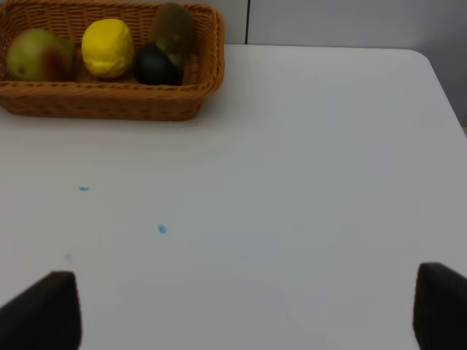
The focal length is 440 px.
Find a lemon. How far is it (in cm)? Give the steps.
Location: (107, 49)
Endpoints: (107, 19), (107, 77)
Apparent size = 77 - 19 = 58 px
Real size ≈ 7.2 cm
Depth = focal length * real size / apparent size = 440 * 7.2 / 58 = 54.6 cm
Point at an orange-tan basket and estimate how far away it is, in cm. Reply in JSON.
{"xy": [86, 96], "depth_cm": 48.4}
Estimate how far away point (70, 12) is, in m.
0.60
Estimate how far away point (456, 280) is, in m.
0.10
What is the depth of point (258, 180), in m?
0.49
